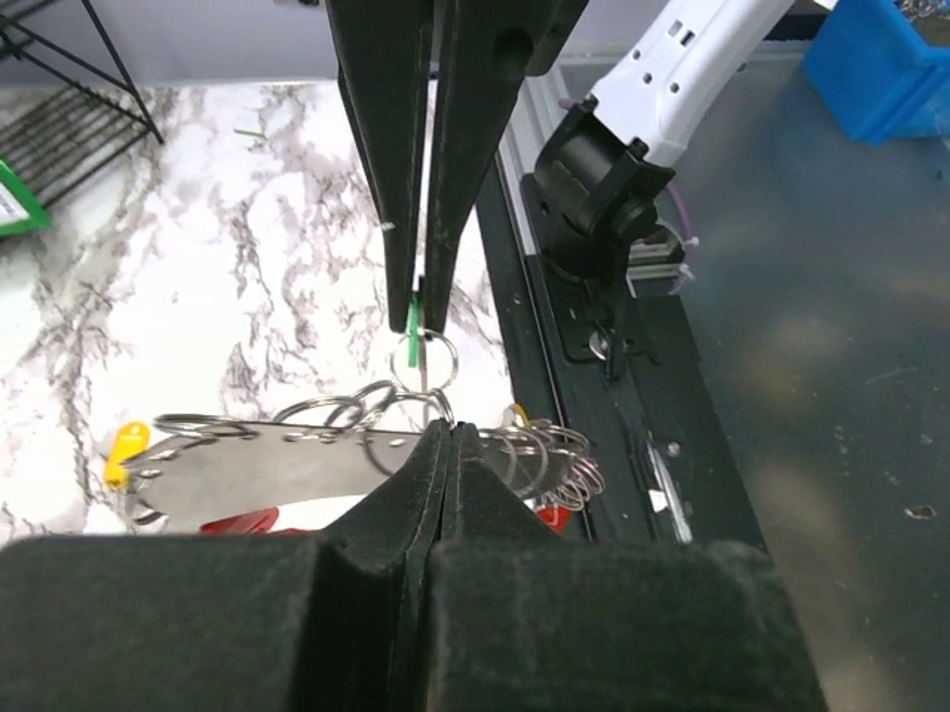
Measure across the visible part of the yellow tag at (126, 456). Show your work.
True size ≈ 4.6 cm
Endpoints: (116, 488), (137, 423)
Apparent size = √((137 - 116)² + (488 - 423)²) = 68 px
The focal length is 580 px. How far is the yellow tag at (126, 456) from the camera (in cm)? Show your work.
Depth = focal length · true size / apparent size = 580 · 4.6 / 68 = 39.2 cm
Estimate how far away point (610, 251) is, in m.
0.46
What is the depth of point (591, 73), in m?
0.64
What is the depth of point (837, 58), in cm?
61.6
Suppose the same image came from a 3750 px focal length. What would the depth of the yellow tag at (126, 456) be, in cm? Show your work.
Depth = focal length · true size / apparent size = 3750 · 4.6 / 68 = 253.7 cm
